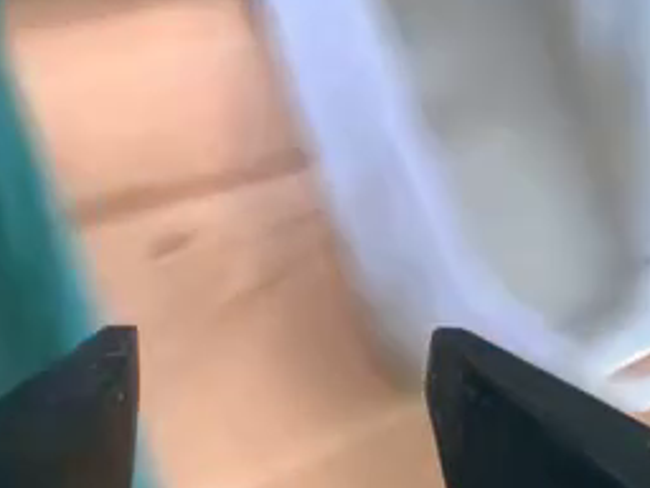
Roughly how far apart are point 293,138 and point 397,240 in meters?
0.054

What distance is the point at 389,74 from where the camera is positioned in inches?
9.02

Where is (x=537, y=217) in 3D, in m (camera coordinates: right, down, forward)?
(0.079, -0.010, 0.323)

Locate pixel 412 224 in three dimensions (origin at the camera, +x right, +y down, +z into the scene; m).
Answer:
(0.024, -0.006, 0.238)

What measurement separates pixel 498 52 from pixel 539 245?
7.7 centimetres

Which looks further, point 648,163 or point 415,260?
point 648,163

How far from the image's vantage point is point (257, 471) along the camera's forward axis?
244 mm

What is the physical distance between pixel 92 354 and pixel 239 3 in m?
0.205

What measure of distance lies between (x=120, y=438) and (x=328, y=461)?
17.5 centimetres

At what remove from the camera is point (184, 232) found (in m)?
0.247

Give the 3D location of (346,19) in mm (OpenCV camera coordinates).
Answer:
(6, -64, 237)

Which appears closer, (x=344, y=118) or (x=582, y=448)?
(x=582, y=448)

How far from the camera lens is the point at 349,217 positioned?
26.5 cm

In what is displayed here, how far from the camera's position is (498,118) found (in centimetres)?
32.3

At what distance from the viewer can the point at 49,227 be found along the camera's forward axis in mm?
174

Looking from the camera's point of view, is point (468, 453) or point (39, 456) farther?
point (468, 453)

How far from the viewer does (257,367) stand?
0.823 feet

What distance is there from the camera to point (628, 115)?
326 millimetres

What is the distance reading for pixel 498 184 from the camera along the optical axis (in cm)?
31.7

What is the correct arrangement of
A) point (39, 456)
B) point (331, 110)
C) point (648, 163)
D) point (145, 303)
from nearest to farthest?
1. point (39, 456)
2. point (145, 303)
3. point (331, 110)
4. point (648, 163)

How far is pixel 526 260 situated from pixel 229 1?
0.471 ft

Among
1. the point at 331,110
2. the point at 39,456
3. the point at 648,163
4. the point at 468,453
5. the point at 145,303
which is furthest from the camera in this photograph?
the point at 648,163

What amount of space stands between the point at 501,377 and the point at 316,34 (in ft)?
0.591
